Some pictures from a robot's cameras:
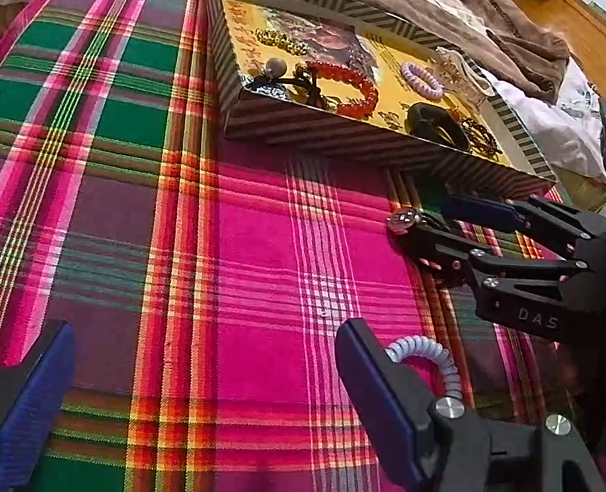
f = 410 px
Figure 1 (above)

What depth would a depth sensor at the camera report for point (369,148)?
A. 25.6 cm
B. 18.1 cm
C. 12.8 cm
A
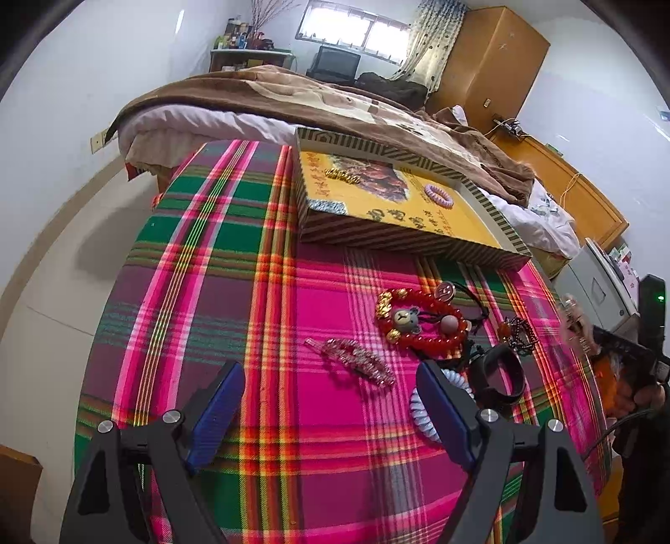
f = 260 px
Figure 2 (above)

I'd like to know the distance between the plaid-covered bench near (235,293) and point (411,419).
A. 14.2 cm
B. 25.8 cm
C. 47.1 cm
A
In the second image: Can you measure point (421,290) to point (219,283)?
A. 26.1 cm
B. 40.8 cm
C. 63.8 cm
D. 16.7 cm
D
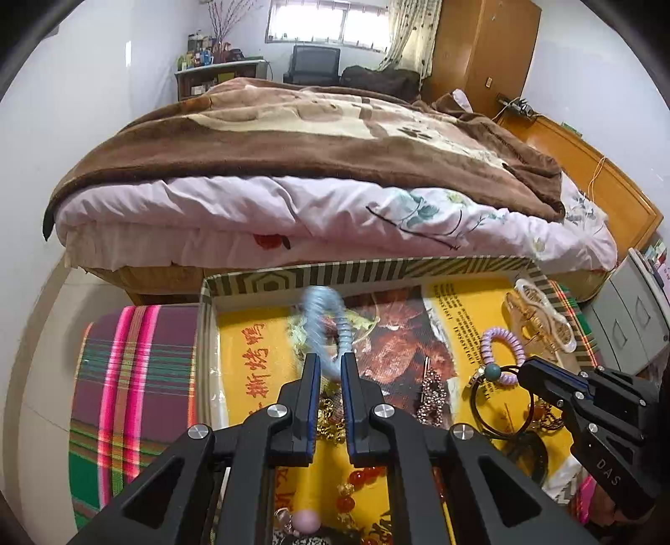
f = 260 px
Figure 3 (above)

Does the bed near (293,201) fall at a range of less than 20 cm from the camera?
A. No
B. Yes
A
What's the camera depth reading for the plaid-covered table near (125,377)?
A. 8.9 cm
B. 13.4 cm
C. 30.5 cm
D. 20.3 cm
B
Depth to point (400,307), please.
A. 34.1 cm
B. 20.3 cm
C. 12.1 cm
B
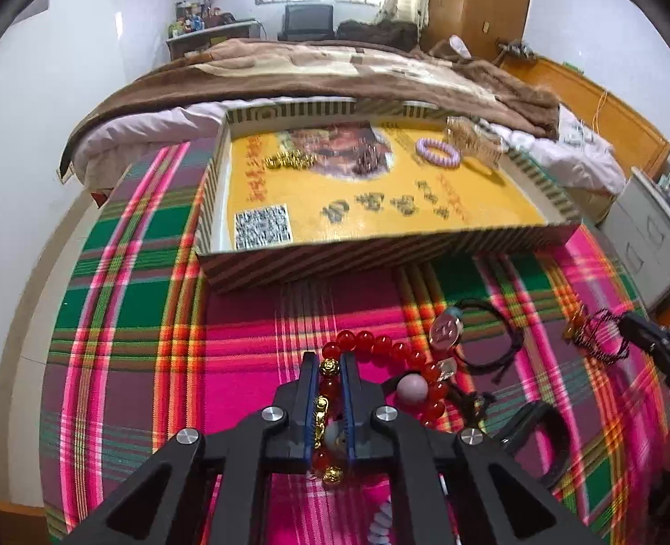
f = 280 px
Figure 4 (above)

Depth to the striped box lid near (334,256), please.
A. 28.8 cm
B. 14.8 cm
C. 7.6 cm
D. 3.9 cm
B
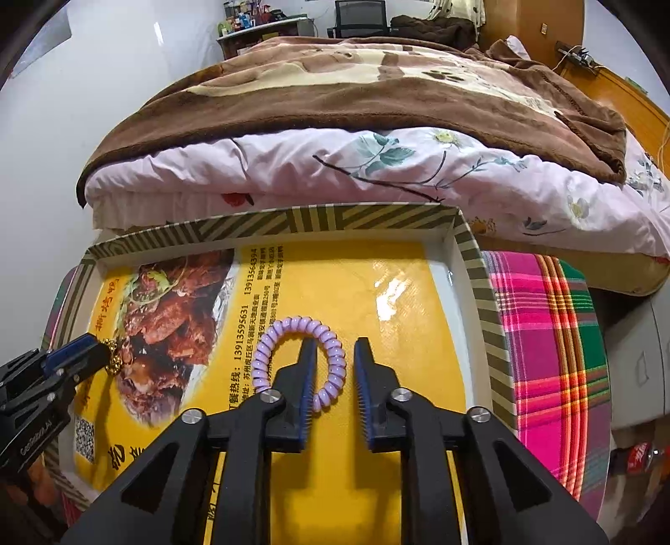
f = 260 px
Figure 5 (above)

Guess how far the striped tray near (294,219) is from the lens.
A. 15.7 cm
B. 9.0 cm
A
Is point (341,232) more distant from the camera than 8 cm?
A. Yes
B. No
A
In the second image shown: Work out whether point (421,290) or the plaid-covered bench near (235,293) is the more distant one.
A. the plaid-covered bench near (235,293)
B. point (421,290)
B
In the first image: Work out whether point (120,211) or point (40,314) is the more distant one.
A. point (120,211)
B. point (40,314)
A
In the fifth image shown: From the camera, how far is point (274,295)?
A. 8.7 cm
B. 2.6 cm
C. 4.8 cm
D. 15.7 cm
D
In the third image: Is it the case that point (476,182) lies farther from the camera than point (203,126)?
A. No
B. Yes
B
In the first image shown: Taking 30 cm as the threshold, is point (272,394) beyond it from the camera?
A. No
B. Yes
A
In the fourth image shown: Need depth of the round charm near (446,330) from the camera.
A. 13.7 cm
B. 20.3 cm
A
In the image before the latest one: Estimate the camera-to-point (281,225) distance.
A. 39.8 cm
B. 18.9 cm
B
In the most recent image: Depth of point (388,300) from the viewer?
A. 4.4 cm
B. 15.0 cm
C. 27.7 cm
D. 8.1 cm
B
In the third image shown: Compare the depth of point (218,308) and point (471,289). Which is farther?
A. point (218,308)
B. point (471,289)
B
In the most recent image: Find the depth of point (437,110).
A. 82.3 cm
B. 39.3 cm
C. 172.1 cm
B
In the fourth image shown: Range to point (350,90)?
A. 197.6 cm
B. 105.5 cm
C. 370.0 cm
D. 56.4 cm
D
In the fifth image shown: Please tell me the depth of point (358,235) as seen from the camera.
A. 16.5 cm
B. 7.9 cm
A
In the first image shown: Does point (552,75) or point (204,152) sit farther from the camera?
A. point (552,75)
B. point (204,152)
A
